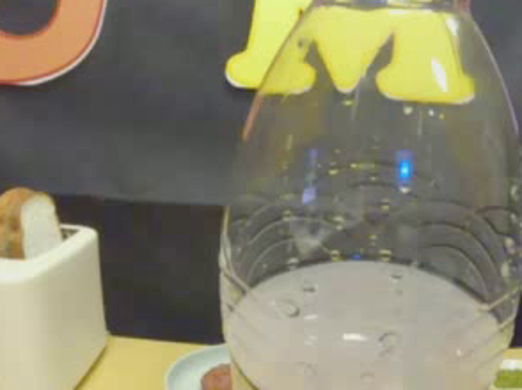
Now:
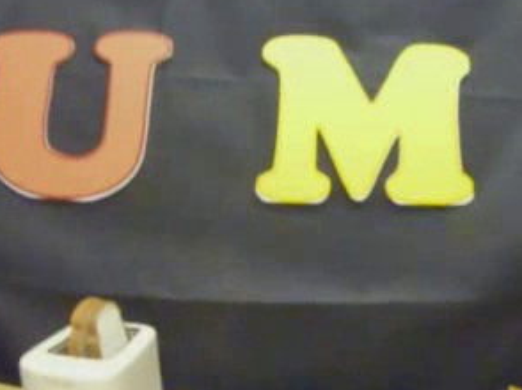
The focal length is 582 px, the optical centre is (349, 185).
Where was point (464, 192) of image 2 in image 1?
[464, 90]
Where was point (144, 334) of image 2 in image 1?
[82, 235]
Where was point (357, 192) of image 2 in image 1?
[344, 83]
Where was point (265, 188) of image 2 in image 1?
[237, 72]
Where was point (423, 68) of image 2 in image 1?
out of view
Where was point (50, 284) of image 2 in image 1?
out of view
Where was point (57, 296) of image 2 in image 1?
out of view
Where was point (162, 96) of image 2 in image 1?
out of view
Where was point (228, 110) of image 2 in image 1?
out of view
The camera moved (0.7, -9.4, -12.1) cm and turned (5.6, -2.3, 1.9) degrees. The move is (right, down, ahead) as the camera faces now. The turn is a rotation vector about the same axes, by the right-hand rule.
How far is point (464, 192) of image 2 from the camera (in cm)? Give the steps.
Match in image 1: (464, 90)
Lens distortion: too large to triangulate
Depth by eye ≈ 91.6 cm
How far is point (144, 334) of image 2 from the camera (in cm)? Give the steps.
Match in image 1: (82, 235)
Lens distortion: too large to triangulate
Depth by eye ≈ 67.5 cm
